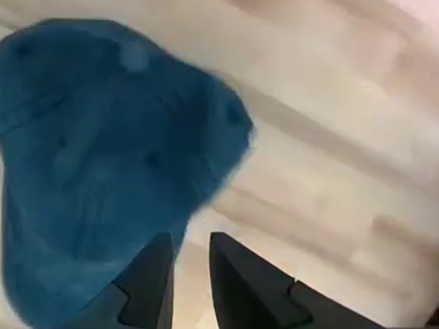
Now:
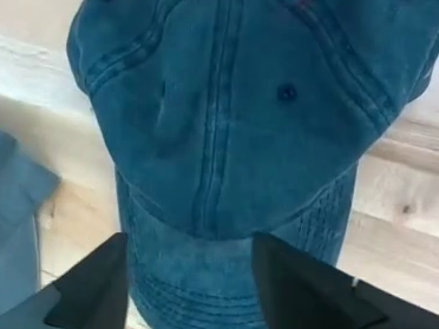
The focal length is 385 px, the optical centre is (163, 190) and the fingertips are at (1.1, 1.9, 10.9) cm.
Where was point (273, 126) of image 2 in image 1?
[144, 182]
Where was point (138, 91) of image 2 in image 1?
[40, 138]
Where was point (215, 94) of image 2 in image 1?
[106, 152]
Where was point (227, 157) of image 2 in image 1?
[104, 201]
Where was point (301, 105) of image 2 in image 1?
[162, 169]
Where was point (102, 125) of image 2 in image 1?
[6, 160]
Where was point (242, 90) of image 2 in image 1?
[126, 153]
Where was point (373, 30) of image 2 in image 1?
[212, 138]
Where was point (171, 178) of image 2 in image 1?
[60, 212]
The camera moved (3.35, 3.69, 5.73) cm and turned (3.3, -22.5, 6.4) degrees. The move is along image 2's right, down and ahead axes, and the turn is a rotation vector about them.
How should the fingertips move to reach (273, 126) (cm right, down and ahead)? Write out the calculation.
Same point in image 1: (144, 182)
Lens distortion: small
With the camera's turn undone = (144, 182) rotated by (-3.3, 22.5, -6.4) degrees = (301, 198)
Disparity in y = 198 - 126 = 72 px
Pixels from centre = 198 - 190 = 8 px
Depth = (focal length * move down - pixels from centre * move ahead) / disparity = (385 * 3.69 - 8 * 5.73) / 72 = (1420.65 - 45.84) / 72 = 1374.81 / 72 = 19.1 cm
Right of the camera = (x - centre x) * depth / focal length = (273 - 163) * 19.1 / 385 = 5.5 cm
Down from the camera = (y - centre y) * depth / focal length = (126 - 190) * 19.1 / 385 = -3.2 cm
From the fingertips = (right, down, depth) - fingertips = (5.5, -3.2, 19.1) - (1.1, 1.9, 10.9) = (4.4, -5.1, 8.2) cm
Would the fingertips close on that exact spot? no
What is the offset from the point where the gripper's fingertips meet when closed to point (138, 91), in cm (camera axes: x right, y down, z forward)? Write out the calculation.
Same point in image 1: (40, 138)
Lens distortion: small
With the camera's turn undone = (40, 138) rotated by (-3.3, 22.5, -6.4) degrees = (192, 168)
Disparity in y = 168 - 91 = 77 px
Pixels from centre = 168 - 190 = -22 px
Depth = (focal length * move down - pixels from centre * move ahead) / disparity = (385 * 3.69 - (-22) * 5.73) / 77 = (1420.65 - (-126.06)) / 77 = 1546.71 / 77 = 20.1 cm
Right of the camera = (x - centre x) * depth / focal length = (138 - 163) * 20.1 / 385 = -1.3 cm
Down from the camera = (y - centre y) * depth / focal length = (91 - 190) * 20.1 / 385 = -5.2 cm
From the fingertips = (right, down, depth) - fingertips = (-1.3, -5.2, 20.1) - (1.1, 1.9, 10.9) = (-2.4, -7.1, 9.2) cm
Would the fingertips close on that exact spot? no
